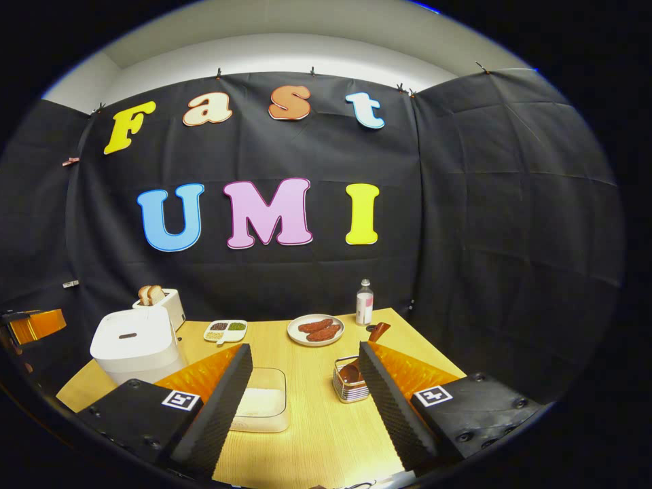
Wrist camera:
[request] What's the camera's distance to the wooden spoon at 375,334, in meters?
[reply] 0.436 m.
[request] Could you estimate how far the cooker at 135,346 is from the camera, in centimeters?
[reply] The depth is 28.7 cm.
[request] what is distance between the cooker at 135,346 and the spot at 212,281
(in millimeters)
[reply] Estimated: 540 mm.
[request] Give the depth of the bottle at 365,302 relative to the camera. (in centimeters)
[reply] I'd estimate 74.5 cm.
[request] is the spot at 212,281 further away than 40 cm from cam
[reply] Yep
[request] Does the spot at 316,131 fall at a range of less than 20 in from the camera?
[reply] Nope
